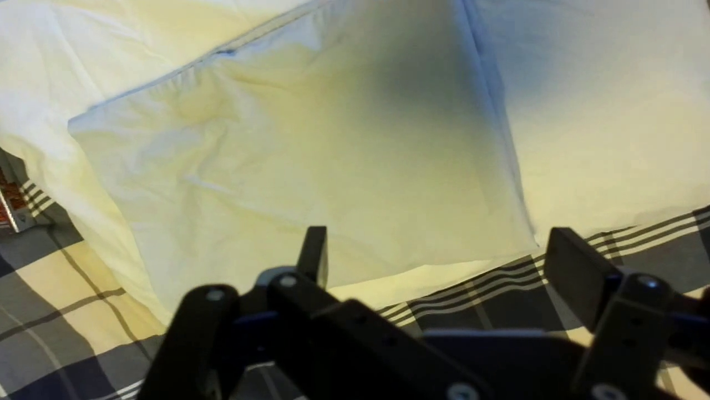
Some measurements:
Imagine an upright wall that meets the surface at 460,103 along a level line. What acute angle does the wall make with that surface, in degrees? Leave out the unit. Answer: 87
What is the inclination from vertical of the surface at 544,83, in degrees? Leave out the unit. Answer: 81
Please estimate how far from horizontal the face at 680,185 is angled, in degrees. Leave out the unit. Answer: 17
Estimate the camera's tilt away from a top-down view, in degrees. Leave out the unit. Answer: 23
